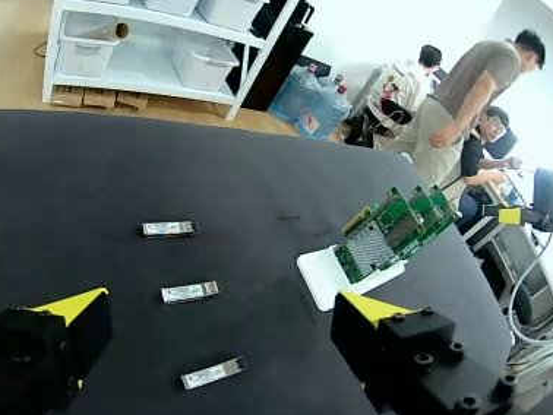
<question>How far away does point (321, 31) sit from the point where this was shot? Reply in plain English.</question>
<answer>The camera is 222.2 centimetres from point (321, 31).</answer>
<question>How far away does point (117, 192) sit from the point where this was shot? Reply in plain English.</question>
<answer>The camera is 31.0 centimetres from point (117, 192).</answer>
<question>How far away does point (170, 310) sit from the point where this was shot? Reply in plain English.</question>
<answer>The camera is 26.7 centimetres from point (170, 310).</answer>
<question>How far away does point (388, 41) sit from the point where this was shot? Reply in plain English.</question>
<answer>The camera is 254.6 centimetres from point (388, 41).</answer>
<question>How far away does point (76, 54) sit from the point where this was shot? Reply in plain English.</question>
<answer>The camera is 108.6 centimetres from point (76, 54).</answer>
